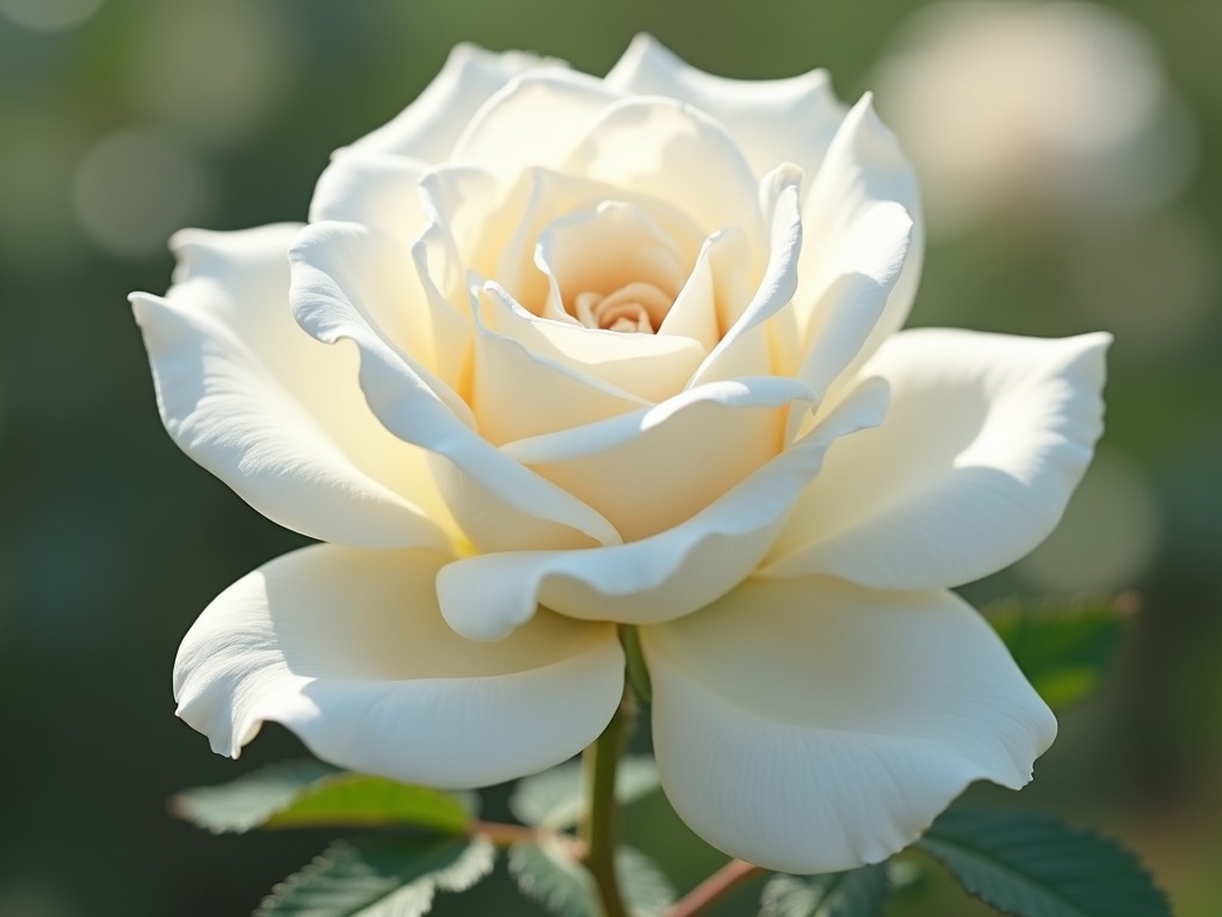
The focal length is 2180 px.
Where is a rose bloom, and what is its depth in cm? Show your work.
Pixel: (623, 456)
Opposite edges: (140, 295), (1012, 559)
Apparent size = √((1012 − 140)² + (559 − 295)²) = 911 px
Physical size ≈ 10.0 cm
Depth = focal length × physical size ÷ apparent size = 2180 × 10.0 ÷ 911 = 23.9 cm
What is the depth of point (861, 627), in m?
0.243
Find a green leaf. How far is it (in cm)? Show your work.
Pixel: (321, 801)
Opposite edges: (170, 801), (475, 804)
Apparent size = √((475 − 170)² + (804 − 801)²) = 305 px
Physical size ≈ 3.8 cm
Depth = focal length × physical size ÷ apparent size = 2180 × 3.8 ÷ 305 = 27.2 cm
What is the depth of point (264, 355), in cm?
25.7
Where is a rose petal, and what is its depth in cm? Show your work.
Pixel: (658, 558)
Opposite edges: (460, 631), (881, 418)
Apparent size = √((881 − 460)² + (631 − 418)²) = 472 px
Physical size ≈ 4.9 cm
Depth = focal length × physical size ÷ apparent size = 2180 × 4.9 ÷ 472 = 22.6 cm
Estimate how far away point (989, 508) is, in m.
0.239
